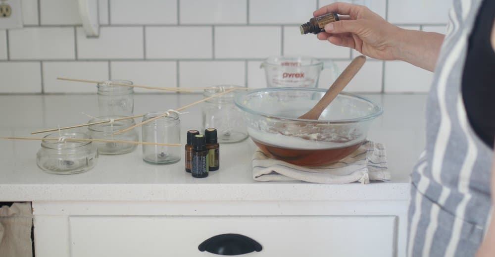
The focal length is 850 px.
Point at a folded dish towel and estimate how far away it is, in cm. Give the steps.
Location: (329, 174)
Edge pixels: (252, 172), (386, 165)
Size in the image = sqrt((386 - 252)**2 + (172 - 165)**2) = 134 px
True size ~ 22.0 cm
Distance from the camera = focal length * true size / size in the image = 850 * 22.0 / 134 = 139.6 cm
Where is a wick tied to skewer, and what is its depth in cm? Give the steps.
Location: (135, 86)
Edge pixels: (57, 78), (210, 87)
Size in the image = sqrt((210 - 57)**2 + (87 - 78)**2) = 153 px
True size ~ 29.6 cm
Distance from the camera = focal length * true size / size in the image = 850 * 29.6 / 153 = 164.4 cm
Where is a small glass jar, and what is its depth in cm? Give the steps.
Location: (67, 154)
Edge pixels: (36, 156), (97, 152)
Size in the image = sqrt((97 - 36)**2 + (156 - 152)**2) = 61 px
True size ~ 10.3 cm
Distance from the camera = focal length * true size / size in the image = 850 * 10.3 / 61 = 143.5 cm
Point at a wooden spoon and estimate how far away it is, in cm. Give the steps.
Location: (335, 88)
Edge pixels: (308, 119), (364, 56)
Size in the image = sqrt((364 - 308)**2 + (119 - 56)**2) = 84 px
True size ~ 14.6 cm
Distance from the camera = focal length * true size / size in the image = 850 * 14.6 / 84 = 147.7 cm
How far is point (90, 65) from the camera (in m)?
2.001
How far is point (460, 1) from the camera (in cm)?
108.7
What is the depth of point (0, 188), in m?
1.366
